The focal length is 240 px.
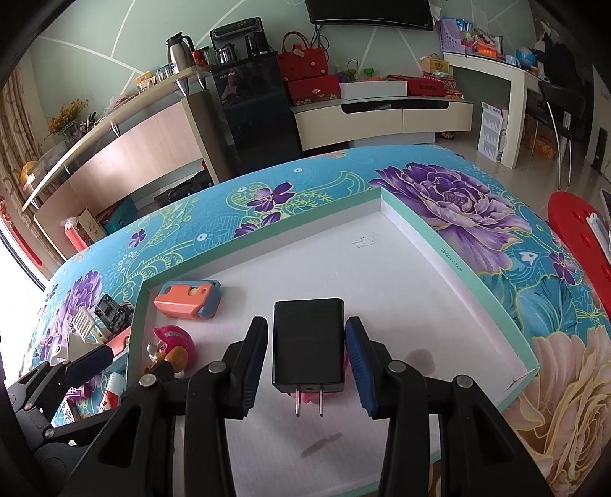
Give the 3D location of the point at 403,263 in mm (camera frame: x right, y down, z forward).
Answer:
(90, 0, 200)

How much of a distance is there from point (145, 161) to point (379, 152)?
1.438 metres

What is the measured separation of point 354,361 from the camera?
3.63 inches

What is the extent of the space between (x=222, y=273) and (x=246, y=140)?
1082 millimetres

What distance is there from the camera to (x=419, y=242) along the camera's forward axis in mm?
204

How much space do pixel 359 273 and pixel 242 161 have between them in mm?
1166

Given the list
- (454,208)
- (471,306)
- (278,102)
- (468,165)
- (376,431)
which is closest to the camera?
(376,431)

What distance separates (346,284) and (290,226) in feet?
0.274

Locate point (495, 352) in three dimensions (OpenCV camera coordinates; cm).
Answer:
(14.6, 6.8, 12.4)

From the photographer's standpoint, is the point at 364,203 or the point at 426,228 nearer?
the point at 426,228

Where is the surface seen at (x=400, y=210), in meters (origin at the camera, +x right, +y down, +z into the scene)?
(0.097, -0.053, 0.218)

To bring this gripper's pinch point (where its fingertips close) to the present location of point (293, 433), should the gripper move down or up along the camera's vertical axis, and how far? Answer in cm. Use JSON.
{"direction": "down", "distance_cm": 7.7}

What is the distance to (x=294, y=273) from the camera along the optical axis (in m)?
0.219

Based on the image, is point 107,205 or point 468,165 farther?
point 107,205

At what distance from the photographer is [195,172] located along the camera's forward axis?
1419mm

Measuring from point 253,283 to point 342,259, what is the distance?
0.088m

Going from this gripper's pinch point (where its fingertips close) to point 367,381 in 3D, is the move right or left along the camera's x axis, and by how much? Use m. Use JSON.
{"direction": "right", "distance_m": 0.020}

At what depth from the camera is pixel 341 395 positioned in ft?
0.451

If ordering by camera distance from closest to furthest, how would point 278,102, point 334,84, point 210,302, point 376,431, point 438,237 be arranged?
point 376,431
point 438,237
point 210,302
point 278,102
point 334,84

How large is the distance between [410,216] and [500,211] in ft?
0.474

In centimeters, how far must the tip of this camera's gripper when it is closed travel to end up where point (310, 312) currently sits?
0.9

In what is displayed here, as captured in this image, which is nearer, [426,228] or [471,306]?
[471,306]

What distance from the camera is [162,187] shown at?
143.9cm

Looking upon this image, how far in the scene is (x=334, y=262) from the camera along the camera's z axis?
0.714 feet

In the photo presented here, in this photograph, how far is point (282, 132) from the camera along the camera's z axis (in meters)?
1.083

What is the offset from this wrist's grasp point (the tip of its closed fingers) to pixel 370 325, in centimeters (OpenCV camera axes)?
(4.9, 1.1, 3.9)

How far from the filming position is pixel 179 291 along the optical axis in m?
0.207
